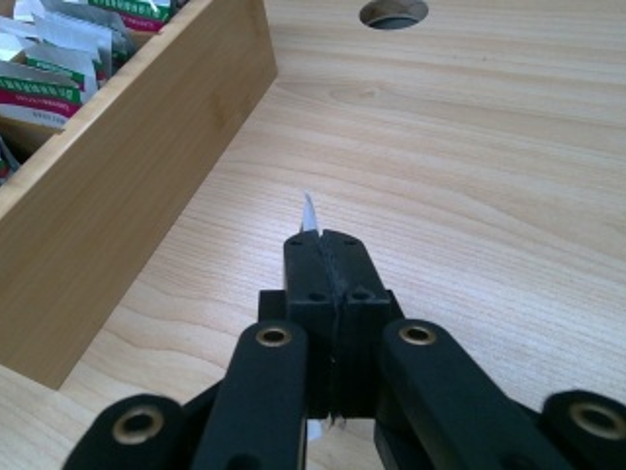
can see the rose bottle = No.
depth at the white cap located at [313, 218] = Not in the image.
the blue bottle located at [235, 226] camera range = Not found.
